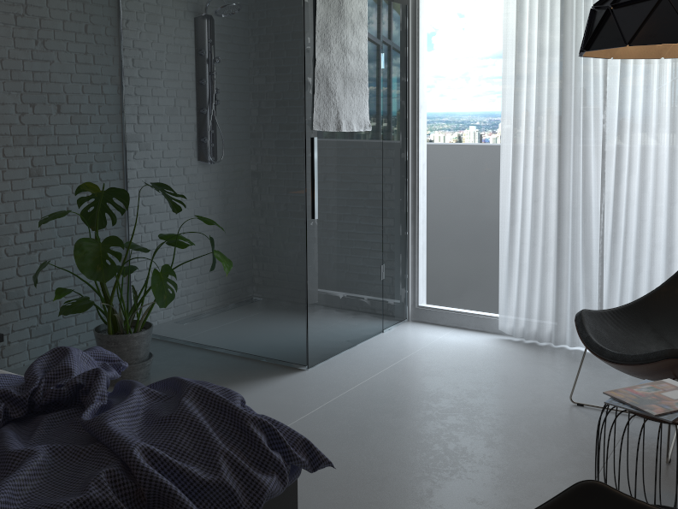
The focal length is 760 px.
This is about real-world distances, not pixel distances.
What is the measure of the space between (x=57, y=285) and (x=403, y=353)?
205cm

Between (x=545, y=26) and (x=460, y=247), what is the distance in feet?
4.91

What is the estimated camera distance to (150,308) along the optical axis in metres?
4.08

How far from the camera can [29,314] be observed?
4296mm

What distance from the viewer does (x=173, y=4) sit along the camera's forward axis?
434 centimetres

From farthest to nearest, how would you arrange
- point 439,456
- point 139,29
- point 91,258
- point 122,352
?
point 139,29 > point 122,352 > point 91,258 > point 439,456

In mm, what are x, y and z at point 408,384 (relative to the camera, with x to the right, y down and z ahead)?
(358, 667, 3972)

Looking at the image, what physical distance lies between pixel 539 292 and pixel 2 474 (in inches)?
136

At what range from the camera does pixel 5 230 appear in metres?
4.11

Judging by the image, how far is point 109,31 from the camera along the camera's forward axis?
179 inches

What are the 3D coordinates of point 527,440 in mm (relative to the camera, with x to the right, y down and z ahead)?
(799, 787, 3287)

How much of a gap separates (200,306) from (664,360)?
2631 mm

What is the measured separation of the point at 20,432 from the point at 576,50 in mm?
3481

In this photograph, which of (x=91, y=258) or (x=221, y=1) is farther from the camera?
(x=221, y=1)

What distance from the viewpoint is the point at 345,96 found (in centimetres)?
426

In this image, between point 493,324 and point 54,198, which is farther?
point 493,324

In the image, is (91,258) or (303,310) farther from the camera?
(303,310)

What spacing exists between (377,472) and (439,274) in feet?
7.39

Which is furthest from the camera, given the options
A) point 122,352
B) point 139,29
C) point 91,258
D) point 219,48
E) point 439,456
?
point 139,29

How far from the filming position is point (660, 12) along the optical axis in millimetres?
2089

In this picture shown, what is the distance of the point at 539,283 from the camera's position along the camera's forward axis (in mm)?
4605

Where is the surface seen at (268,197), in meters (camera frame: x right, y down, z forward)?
(-0.39, -0.32, 4.17)

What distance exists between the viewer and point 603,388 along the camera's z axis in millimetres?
3890
